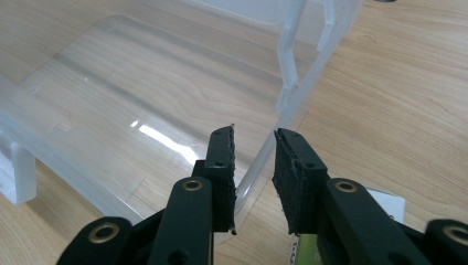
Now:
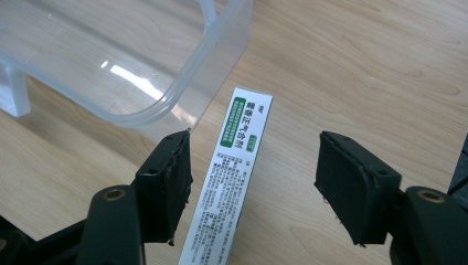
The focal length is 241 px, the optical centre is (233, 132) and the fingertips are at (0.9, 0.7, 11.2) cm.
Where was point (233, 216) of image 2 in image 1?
out of view
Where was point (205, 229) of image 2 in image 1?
out of view
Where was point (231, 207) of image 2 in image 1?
out of view
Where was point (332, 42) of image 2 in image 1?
[416, 107]
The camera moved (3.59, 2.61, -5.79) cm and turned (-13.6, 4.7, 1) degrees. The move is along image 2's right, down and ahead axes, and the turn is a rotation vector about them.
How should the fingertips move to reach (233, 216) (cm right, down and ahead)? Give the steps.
Match in image 1: out of view, so can't triangulate
Depth by eye ≈ 14.6 cm
Right of the camera = (x - centre x) × depth / focal length = (233 - 233) × 14.6 / 241 = 0.0 cm
Down from the camera = (y - centre y) × depth / focal length = (216 - 132) × 14.6 / 241 = 5.1 cm
Offset = (right, down, depth) - fingertips = (0.0, 5.1, 14.6) - (0.9, 0.7, 11.2) = (-0.9, 4.4, 3.4) cm
Would closing now pinch that exact spot? no
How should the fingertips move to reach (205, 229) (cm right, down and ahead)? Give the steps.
Match in image 1: out of view, so can't triangulate
Depth by eye ≈ 14.4 cm
Right of the camera = (x - centre x) × depth / focal length = (205 - 233) × 14.4 / 241 = -1.7 cm
Down from the camera = (y - centre y) × depth / focal length = (229 - 132) × 14.4 / 241 = 5.8 cm
Offset = (right, down, depth) - fingertips = (-1.7, 5.8, 14.4) - (0.9, 0.7, 11.2) = (-2.6, 5.1, 3.2) cm
Would closing now pinch that exact spot? no
